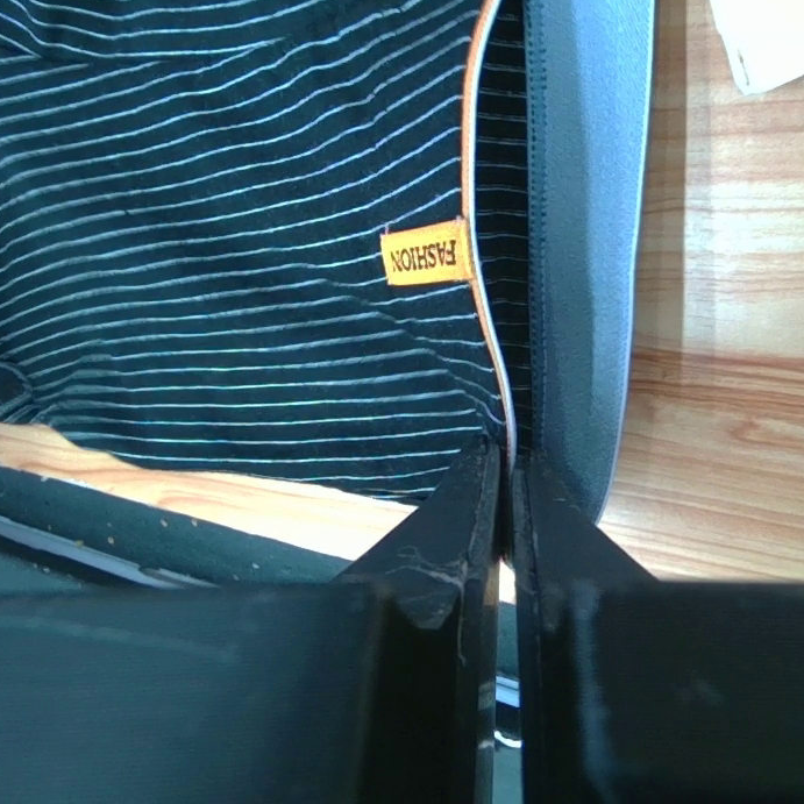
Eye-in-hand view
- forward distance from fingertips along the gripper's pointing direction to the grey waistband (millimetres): 30
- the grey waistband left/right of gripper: right
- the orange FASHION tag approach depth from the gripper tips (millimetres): 43
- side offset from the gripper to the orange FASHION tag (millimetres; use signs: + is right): -19
